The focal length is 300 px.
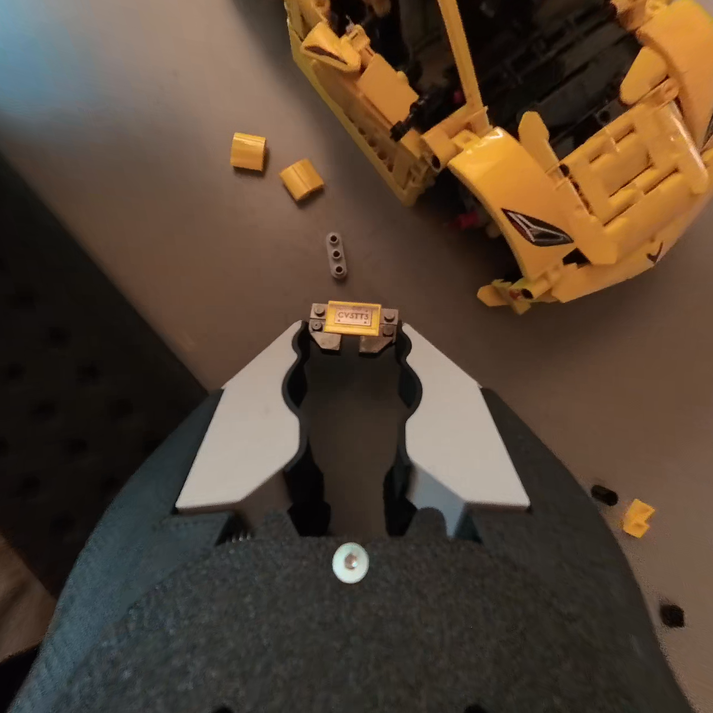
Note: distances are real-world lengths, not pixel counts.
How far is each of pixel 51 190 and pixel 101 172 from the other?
0.027m

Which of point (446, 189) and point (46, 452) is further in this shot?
point (446, 189)

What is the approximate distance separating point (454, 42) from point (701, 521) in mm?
245

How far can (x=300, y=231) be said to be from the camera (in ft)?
0.511

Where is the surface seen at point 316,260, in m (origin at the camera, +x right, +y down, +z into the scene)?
(-0.021, -0.050, 0.155)

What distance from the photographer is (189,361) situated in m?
0.151

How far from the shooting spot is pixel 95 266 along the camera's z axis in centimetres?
15.0

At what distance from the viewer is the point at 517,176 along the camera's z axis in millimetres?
109

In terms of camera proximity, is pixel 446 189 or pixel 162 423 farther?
pixel 446 189

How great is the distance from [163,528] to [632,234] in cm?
18.2

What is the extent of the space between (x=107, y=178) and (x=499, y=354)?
222 millimetres

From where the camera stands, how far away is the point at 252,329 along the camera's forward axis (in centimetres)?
15.3

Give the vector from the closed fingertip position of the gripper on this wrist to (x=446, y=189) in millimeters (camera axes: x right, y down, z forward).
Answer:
(49, -73, 7)

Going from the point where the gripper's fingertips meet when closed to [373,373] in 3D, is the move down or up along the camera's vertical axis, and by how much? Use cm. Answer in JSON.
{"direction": "down", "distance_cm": 2.4}

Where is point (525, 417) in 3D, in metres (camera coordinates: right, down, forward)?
(0.087, 0.031, 0.154)

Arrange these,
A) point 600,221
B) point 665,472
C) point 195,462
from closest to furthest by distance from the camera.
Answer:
point 195,462
point 600,221
point 665,472

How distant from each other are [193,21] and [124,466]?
22.8cm

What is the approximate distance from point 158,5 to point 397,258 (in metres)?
0.185

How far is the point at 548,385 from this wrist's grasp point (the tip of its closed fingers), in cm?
10.5

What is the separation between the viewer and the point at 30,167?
153 mm

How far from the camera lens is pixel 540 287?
11.9 cm

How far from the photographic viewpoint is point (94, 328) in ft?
0.439

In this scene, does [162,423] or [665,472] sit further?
[665,472]

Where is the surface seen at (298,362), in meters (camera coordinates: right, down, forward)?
(-0.020, 0.002, 0.105)

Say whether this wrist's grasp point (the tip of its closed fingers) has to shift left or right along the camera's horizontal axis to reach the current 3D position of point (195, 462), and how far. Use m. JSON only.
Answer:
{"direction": "left", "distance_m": 0.037}

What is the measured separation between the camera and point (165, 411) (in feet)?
0.435

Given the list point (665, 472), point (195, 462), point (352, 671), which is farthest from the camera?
point (665, 472)
